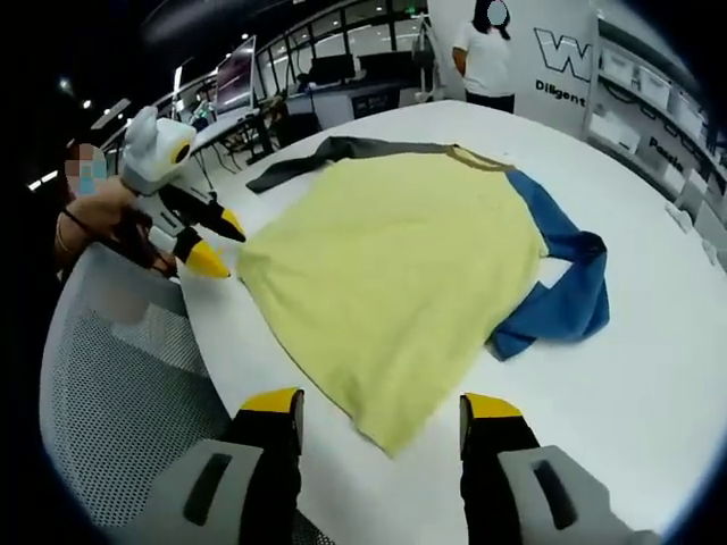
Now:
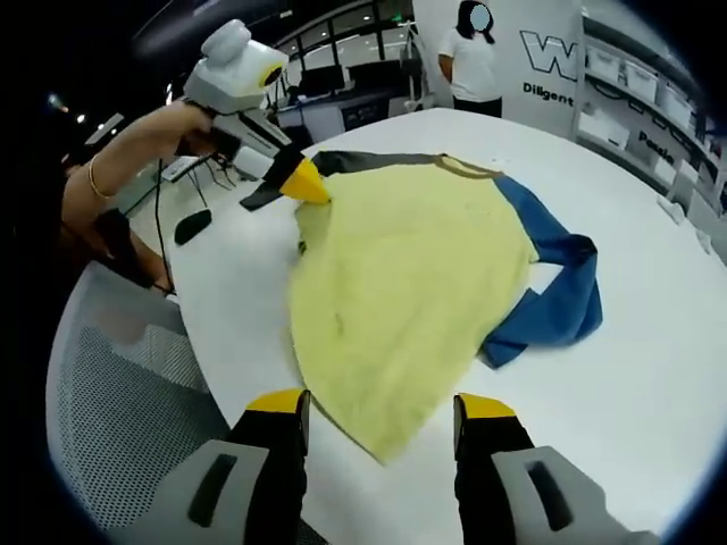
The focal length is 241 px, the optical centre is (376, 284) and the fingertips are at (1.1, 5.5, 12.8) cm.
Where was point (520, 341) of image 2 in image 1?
[529, 334]
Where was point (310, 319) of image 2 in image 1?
[314, 305]
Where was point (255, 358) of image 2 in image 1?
[256, 343]
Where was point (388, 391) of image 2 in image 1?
[393, 381]
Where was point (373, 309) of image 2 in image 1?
[379, 297]
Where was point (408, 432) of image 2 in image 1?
[413, 424]
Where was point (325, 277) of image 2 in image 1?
[330, 263]
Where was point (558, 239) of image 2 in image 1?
[568, 235]
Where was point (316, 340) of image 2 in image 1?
[319, 326]
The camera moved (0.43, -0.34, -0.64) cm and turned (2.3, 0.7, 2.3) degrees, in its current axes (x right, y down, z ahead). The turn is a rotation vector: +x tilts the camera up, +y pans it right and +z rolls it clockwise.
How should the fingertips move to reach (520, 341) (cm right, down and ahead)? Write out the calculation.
Match in image 1: (529, 334)
Lens distortion: too large to triangulate
Depth by eye ≈ 16.5 cm
Right of the camera ≈ 11.6 cm
Down from the camera ≈ 4.6 cm
From the fingertips = (right, down, depth) − fingertips = (11.6, 4.6, 16.5) − (1.1, 5.5, 12.8) = (10.5, -0.9, 3.7) cm
Between the fingers? no
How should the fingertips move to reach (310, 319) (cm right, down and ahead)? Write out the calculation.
Match in image 1: (314, 305)
Lens distortion: small
Corrected for the turn = (314, 305) rotated by (-2.3, -0.7, -2.3) degrees = (312, 317)
Shift in x = 312 − 310 = 2 px, too small to triangulate
Depth by eye ≈ 21.3 cm
Right of the camera ≈ -6.0 cm
Down from the camera ≈ 3.2 cm
From the fingertips = (right, down, depth) − fingertips = (-6.0, 3.2, 21.3) − (1.1, 5.5, 12.8) = (-7.1, -2.3, 8.5) cm
Between the fingers? no
